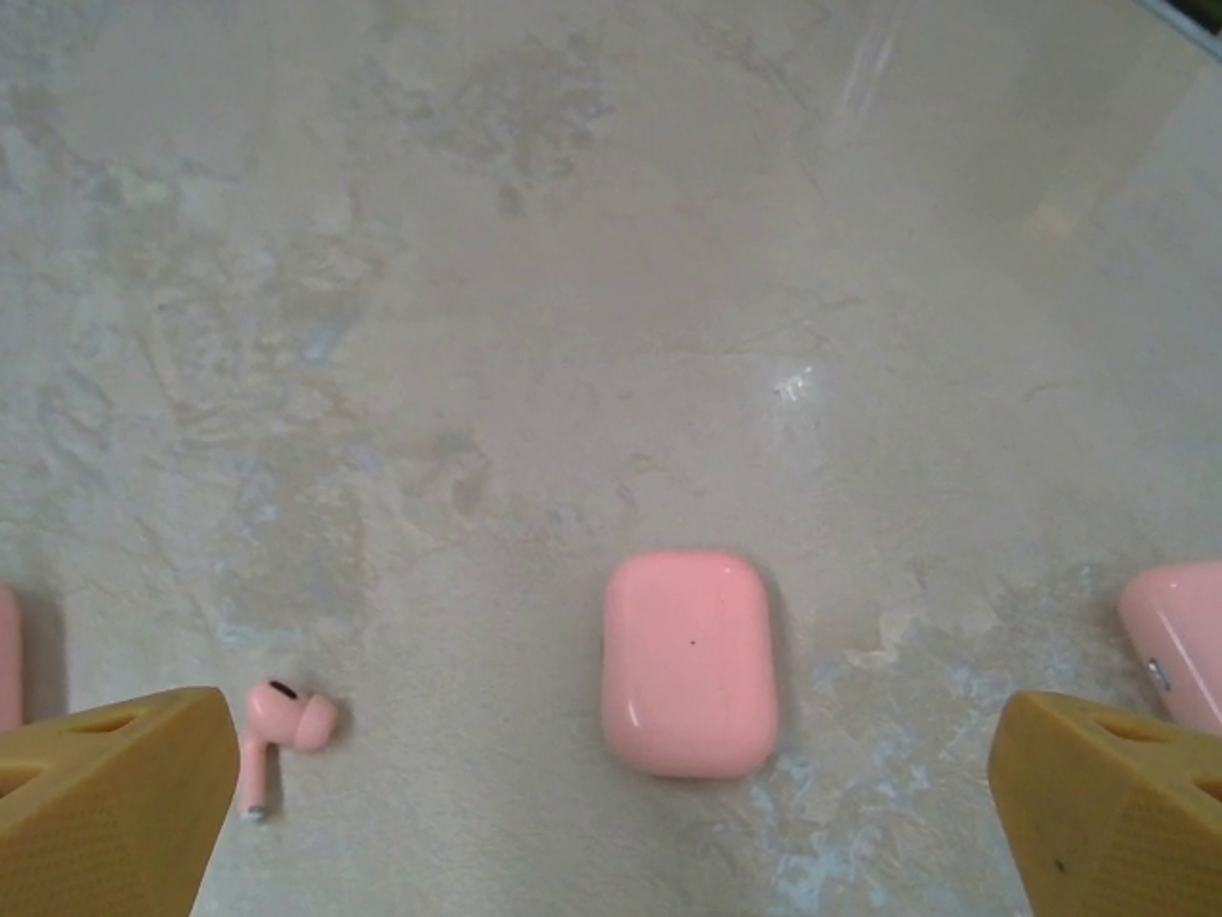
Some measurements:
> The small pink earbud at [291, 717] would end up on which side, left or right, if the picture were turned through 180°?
right
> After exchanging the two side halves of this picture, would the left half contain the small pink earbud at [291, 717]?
no
